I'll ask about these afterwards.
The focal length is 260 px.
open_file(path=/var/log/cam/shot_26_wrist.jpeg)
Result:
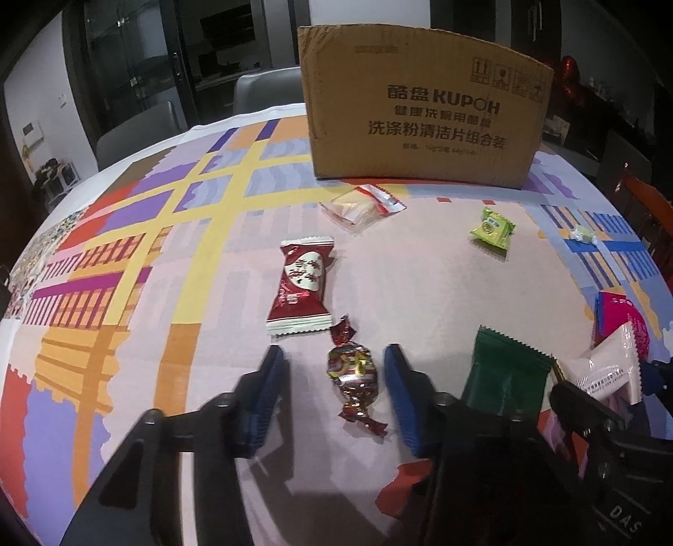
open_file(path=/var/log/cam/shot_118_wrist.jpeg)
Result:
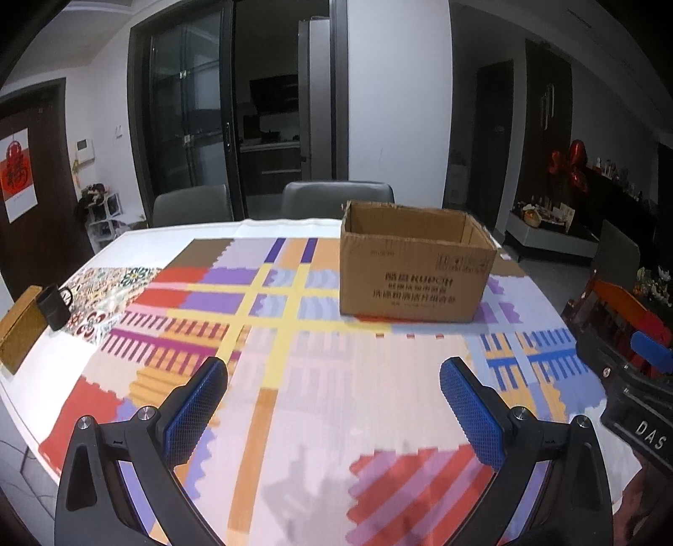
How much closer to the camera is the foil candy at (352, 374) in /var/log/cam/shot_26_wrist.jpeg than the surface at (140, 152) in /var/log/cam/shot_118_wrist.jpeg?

1.223 meters

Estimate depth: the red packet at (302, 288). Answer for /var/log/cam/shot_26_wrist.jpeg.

approximately 0.135 meters

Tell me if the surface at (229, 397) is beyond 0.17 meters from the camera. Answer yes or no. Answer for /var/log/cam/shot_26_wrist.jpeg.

no

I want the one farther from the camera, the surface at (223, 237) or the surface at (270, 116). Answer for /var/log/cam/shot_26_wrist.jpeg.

the surface at (270, 116)

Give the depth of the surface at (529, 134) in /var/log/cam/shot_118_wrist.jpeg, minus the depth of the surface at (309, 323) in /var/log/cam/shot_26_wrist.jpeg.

1.478 meters

